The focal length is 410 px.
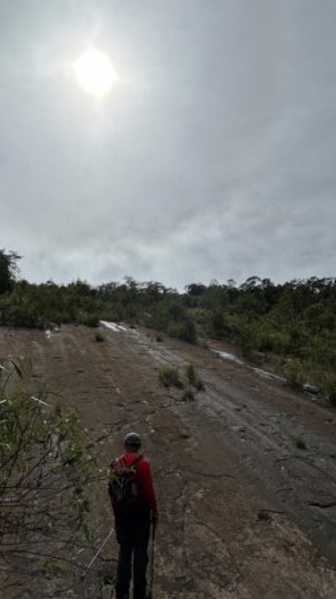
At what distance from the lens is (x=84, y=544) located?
431cm

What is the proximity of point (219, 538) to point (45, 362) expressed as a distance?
725 centimetres

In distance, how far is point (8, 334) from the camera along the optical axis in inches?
516

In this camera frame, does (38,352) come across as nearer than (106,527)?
No

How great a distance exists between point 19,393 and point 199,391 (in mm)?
7430

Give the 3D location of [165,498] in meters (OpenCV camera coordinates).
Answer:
(-0.03, 2.61, 5.31)

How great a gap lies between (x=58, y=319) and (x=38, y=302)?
50.6 inches

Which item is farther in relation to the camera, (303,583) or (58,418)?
(303,583)

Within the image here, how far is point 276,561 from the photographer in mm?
4214

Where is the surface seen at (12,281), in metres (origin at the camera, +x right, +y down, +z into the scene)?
(-8.21, -0.88, 22.24)

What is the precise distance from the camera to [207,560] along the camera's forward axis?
4.23 m

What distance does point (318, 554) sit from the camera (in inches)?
171

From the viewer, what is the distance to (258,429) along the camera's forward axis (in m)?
7.67

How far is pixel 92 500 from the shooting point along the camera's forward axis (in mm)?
5140

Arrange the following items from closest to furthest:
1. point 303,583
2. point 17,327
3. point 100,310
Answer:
point 303,583, point 17,327, point 100,310

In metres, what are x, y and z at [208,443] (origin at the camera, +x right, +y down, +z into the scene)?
(0.70, 2.49, 6.96)

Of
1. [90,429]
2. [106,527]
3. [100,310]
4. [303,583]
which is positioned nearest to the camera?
[303,583]

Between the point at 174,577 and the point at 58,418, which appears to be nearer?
the point at 58,418

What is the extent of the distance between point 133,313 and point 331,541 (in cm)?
1553

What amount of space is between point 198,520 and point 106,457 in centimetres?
193

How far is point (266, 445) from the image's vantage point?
7026 millimetres

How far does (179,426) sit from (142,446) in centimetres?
111

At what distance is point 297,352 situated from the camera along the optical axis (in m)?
14.3
